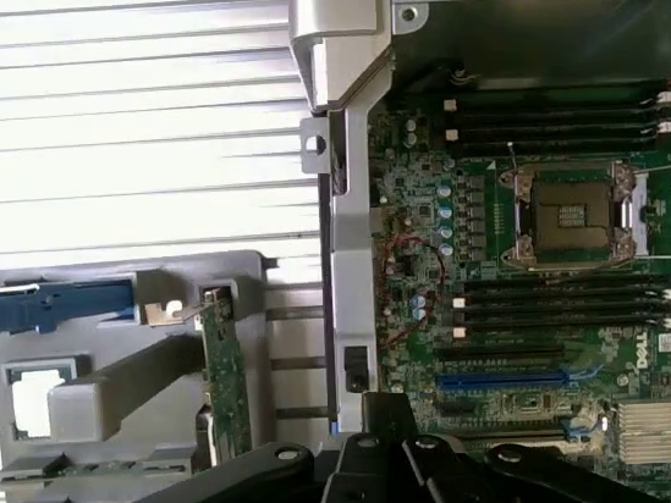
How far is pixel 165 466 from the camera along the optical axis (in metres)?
0.344

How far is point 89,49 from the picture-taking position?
0.369 meters

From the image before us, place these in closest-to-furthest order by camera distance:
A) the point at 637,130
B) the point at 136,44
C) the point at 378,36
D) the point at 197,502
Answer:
the point at 197,502
the point at 378,36
the point at 637,130
the point at 136,44

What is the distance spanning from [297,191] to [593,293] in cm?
23.1

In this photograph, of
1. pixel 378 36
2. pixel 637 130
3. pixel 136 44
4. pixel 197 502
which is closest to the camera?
pixel 197 502

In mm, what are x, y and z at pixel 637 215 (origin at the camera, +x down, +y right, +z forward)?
(-26, 221, 345)

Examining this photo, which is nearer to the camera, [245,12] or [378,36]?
[378,36]

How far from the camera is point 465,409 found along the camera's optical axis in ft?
1.146

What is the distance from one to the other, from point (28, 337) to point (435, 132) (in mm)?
342

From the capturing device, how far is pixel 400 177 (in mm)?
353

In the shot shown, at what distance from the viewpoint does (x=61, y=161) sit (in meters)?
0.371

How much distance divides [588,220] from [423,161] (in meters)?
0.126

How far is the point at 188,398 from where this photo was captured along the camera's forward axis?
360 millimetres

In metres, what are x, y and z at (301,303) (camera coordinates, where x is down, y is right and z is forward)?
(0.040, -0.026, 0.365)

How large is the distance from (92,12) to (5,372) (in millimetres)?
277

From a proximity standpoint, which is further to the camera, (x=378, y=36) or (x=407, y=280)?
(x=407, y=280)

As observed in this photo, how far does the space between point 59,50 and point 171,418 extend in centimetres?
29.0

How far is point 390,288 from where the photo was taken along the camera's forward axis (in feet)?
1.151

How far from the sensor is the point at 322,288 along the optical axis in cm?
36.4

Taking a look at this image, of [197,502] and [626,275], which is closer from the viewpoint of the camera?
[197,502]

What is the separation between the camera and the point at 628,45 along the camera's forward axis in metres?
0.283

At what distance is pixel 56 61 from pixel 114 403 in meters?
0.275

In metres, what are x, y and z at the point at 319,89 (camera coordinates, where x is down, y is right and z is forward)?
(-0.068, -0.007, 0.207)
